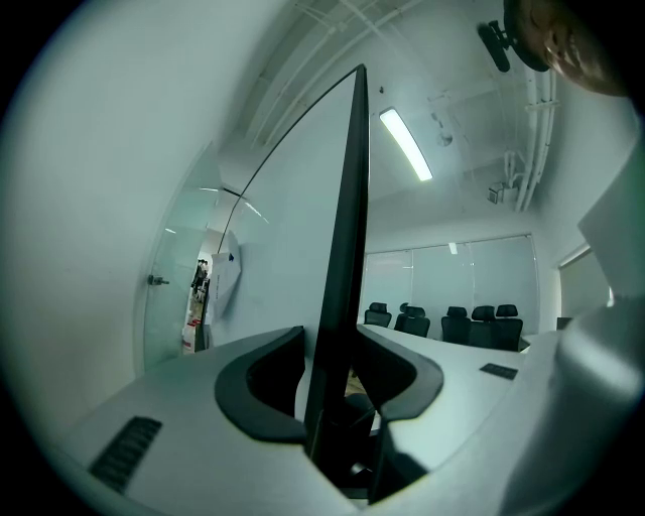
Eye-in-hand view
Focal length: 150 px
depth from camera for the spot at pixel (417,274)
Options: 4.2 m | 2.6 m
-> 2.6 m
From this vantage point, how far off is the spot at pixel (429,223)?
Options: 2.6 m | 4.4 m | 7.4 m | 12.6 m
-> 2.6 m
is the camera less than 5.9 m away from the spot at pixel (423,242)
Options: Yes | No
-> Yes
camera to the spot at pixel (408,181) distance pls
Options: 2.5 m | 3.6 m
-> 2.5 m
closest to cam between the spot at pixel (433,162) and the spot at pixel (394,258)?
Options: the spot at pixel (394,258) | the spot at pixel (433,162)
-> the spot at pixel (433,162)
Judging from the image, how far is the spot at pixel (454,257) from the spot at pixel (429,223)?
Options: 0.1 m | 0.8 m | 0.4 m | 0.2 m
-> 0.8 m
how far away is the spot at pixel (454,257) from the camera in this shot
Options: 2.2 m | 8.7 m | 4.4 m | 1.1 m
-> 2.2 m
